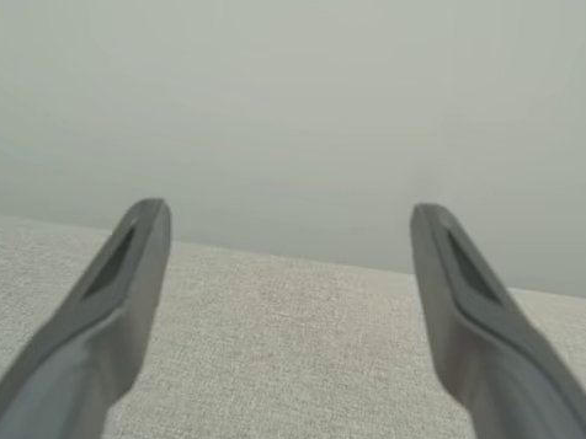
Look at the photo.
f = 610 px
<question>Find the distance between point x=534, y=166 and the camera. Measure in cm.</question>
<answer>62.3 centimeters</answer>
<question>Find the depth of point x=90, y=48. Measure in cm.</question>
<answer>63.9 centimeters</answer>
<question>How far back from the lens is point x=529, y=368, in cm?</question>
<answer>7.6 centimeters</answer>
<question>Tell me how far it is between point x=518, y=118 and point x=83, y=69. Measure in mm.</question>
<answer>465 millimeters</answer>
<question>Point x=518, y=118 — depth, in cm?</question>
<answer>60.0 centimeters</answer>
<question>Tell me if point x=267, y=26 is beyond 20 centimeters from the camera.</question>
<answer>yes</answer>
